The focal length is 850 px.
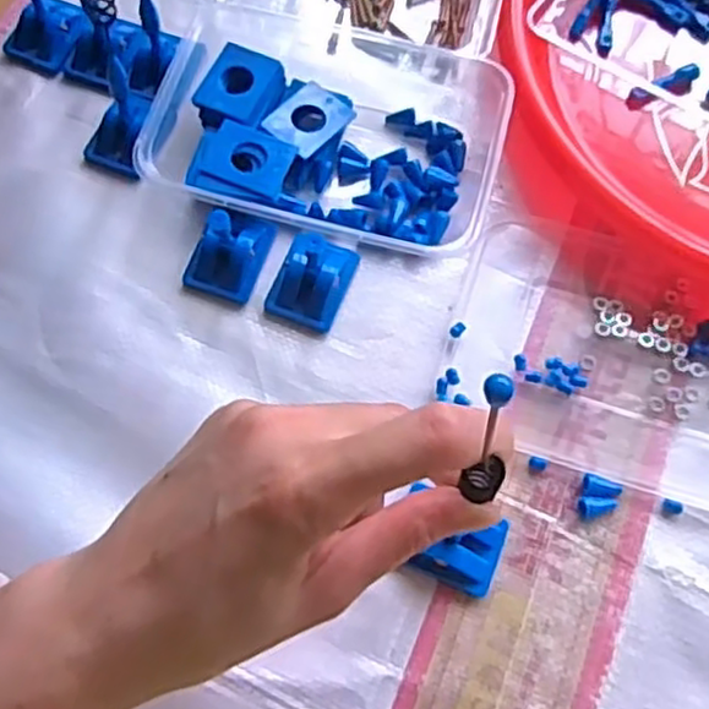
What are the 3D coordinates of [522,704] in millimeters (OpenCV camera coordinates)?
(65, 137, 354)

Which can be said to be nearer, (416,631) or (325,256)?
(416,631)

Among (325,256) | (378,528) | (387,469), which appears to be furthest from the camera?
(325,256)

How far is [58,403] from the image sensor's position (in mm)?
384

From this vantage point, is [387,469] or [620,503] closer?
[387,469]

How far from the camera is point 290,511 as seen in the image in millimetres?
235

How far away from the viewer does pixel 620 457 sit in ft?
1.272

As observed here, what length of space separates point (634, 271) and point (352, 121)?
0.532 ft

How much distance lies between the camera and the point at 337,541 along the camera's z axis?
0.863 ft

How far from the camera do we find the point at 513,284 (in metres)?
0.415

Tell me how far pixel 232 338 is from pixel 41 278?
0.323ft

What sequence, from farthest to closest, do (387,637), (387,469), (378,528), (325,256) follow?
(325,256), (387,637), (378,528), (387,469)

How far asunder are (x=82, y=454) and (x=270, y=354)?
0.310 ft

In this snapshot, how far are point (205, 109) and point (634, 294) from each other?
0.232 meters

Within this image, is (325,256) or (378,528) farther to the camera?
(325,256)

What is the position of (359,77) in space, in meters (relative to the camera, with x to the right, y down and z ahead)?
(0.002, -0.153, 0.455)

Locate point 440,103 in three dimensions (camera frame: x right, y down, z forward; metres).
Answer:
(0.046, -0.137, 0.451)

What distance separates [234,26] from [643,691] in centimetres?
38.1

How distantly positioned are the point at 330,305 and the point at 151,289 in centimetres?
8.8

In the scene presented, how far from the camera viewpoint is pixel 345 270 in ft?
1.349

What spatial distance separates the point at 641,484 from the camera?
1.258ft

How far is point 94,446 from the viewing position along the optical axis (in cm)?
37.6

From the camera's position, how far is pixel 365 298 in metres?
0.414
